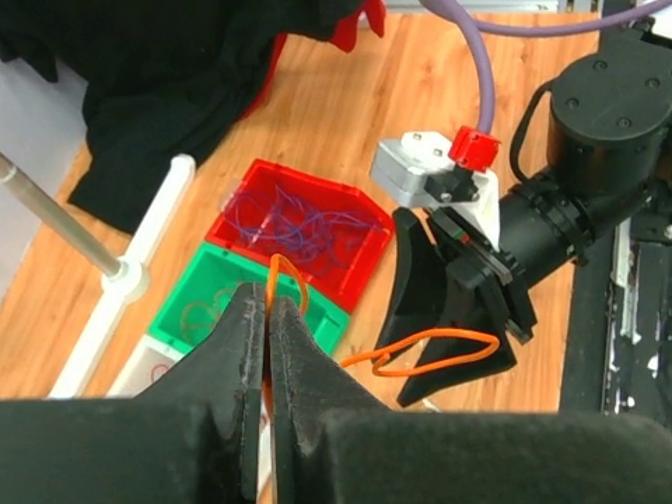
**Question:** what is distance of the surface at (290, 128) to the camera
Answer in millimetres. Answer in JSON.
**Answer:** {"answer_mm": 824}

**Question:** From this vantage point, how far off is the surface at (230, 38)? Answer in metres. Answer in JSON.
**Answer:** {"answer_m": 0.749}

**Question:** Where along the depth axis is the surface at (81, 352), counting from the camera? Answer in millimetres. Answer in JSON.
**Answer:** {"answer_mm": 707}

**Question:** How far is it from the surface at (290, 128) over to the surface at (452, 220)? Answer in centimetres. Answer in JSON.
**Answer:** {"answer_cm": 50.5}

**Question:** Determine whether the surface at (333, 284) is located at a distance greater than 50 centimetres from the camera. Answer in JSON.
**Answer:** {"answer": true}

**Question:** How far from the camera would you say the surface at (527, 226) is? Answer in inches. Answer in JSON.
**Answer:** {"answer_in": 14.6}

